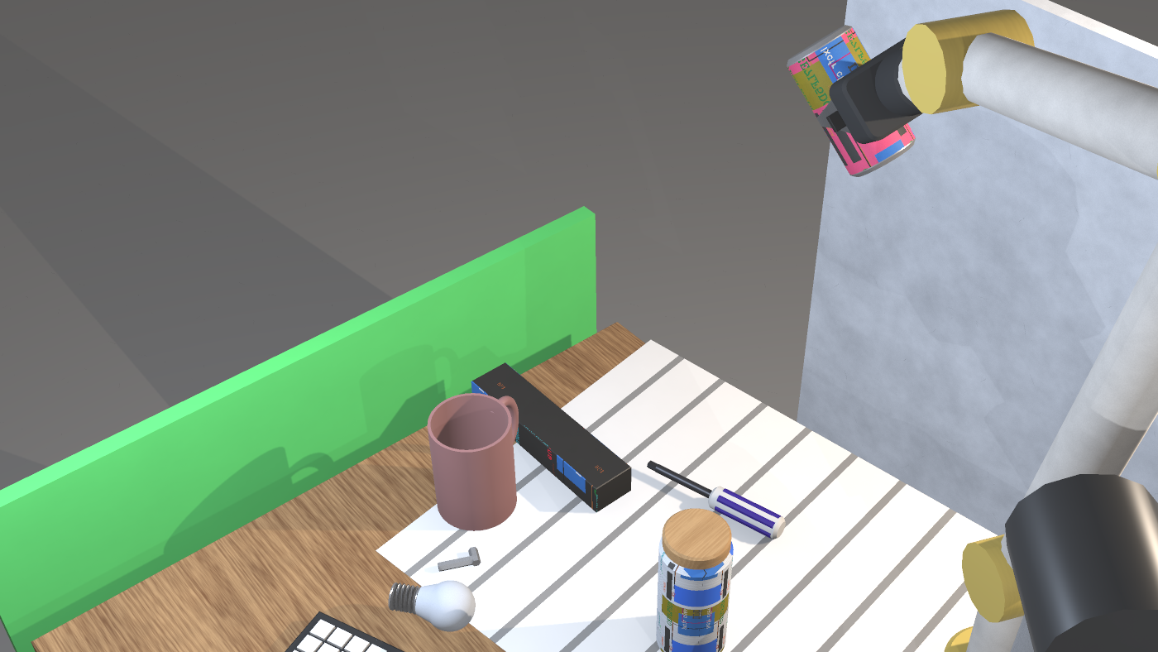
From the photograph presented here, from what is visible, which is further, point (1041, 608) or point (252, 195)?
point (252, 195)

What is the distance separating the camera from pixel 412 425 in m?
1.519

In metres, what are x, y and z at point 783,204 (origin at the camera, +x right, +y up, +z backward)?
(0.446, 0.264, -2.992)

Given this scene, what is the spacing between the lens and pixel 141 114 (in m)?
3.321

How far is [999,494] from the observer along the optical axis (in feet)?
5.648

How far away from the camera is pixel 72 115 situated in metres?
3.324

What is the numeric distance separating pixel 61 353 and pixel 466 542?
1609 mm

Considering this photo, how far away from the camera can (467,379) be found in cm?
154.0

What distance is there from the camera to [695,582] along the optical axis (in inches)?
44.66

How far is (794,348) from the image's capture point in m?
2.632

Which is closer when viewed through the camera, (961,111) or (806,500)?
(806,500)

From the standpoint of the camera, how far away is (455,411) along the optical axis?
52.57 inches

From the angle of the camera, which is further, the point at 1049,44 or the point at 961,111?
the point at 961,111

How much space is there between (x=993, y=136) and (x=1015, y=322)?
0.226 meters

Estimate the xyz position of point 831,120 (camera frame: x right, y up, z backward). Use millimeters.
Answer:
(208, 170, -1132)

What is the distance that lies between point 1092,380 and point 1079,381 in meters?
0.673

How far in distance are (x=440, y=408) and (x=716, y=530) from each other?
31.7 centimetres
